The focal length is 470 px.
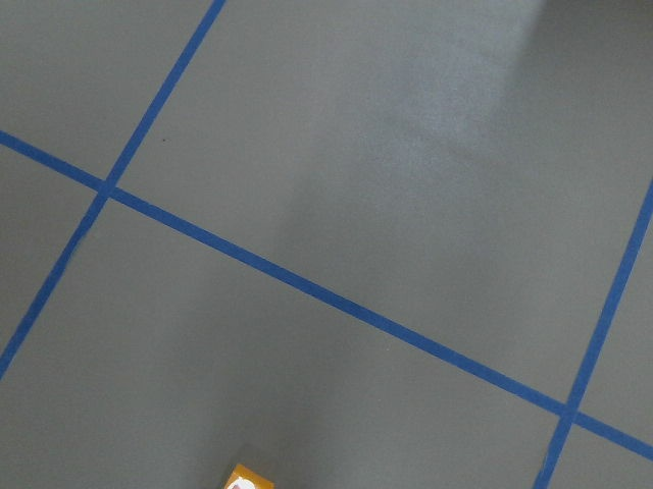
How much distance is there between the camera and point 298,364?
1.173 ft

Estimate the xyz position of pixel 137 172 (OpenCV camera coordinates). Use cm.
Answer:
(-15.5, -5.7, 38.3)

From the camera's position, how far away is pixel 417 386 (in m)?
0.355

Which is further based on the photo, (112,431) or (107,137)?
(107,137)

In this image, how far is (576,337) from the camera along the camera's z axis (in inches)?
14.24

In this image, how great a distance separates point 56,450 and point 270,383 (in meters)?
0.164

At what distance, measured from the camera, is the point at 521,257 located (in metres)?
0.372

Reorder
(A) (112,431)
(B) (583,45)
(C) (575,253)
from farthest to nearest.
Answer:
(B) (583,45), (C) (575,253), (A) (112,431)

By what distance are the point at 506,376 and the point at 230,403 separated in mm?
209

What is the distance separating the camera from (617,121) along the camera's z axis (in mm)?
391

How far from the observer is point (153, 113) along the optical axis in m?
0.391

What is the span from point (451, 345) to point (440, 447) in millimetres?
75

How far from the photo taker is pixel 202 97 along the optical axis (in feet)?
1.292

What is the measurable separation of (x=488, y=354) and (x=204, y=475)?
9.02 inches

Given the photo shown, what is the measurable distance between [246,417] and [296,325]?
0.077 metres

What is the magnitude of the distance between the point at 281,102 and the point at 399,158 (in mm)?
109

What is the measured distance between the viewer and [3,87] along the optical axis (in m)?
0.394

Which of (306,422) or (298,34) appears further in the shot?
(298,34)

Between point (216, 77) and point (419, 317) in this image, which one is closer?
point (419, 317)

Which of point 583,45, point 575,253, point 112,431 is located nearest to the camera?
point 112,431

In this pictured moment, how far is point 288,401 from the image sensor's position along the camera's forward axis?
0.353m

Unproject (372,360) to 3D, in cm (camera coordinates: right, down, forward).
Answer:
(3.4, 8.9, 35.8)

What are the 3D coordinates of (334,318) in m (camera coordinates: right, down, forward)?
(0.005, 0.058, 0.364)
